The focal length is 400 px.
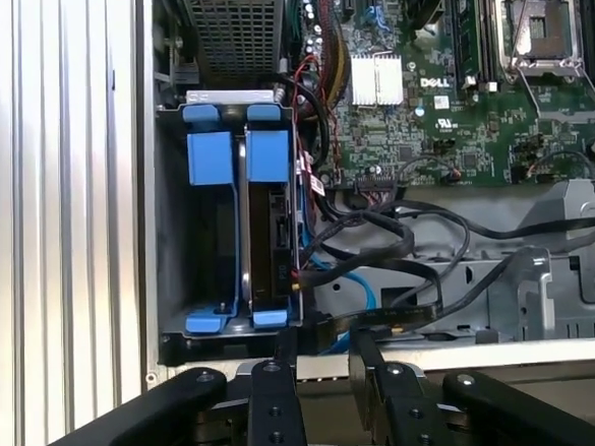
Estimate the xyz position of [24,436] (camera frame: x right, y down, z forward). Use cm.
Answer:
(-22.0, 17.2, 31.9)

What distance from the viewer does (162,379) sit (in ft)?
0.59

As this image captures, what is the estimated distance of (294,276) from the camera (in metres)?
0.20

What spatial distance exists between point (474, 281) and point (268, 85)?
199mm

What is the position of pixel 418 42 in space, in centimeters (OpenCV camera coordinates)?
(10.8, -16.1, 35.7)

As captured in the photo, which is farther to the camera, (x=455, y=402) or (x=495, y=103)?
(x=495, y=103)

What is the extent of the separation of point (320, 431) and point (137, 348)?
0.688 feet

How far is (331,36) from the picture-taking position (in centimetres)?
27.7

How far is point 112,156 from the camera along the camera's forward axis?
346 millimetres

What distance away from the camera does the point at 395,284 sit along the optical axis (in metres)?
0.26

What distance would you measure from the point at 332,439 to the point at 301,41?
0.29 metres

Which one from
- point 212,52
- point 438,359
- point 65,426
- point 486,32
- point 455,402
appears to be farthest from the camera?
point 486,32

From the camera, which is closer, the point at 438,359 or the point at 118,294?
the point at 438,359

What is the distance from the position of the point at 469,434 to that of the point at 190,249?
0.733 feet

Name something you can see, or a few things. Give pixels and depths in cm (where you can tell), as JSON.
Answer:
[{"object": "black wire plug", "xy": [323, 329]}, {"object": "disk", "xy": [270, 237], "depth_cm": 20.6}, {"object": "motherboard", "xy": [415, 106], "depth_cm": 34.9}]

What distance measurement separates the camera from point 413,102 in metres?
0.35

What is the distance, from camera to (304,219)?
26.3 cm

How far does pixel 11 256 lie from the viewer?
0.33m
